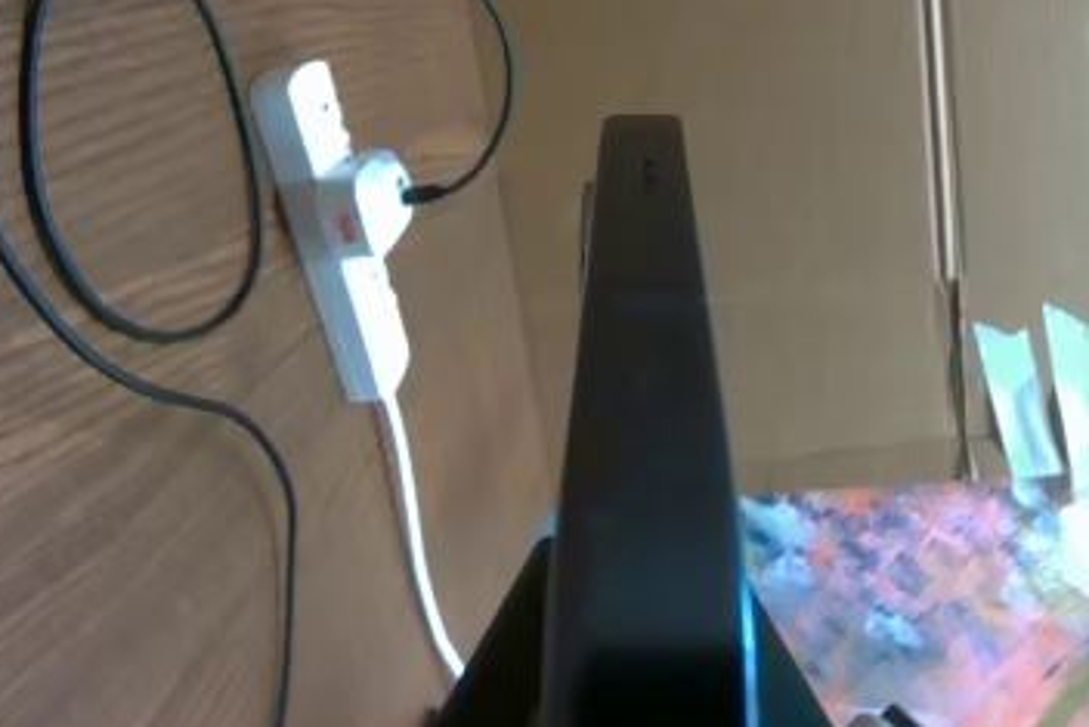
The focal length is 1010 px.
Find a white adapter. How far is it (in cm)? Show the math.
Location: (341, 187)
Endpoints: (298, 245), (410, 209)
Size in pixels = sqrt((410 - 298)^2 + (245 - 209)^2) = 118 px
Actual size: about 6.5 cm
Distance = focal length * actual size / size in pixels = 1010 * 6.5 / 118 = 55.6 cm
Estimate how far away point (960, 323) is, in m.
1.008
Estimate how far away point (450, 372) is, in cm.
81.3
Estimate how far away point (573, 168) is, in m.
0.992
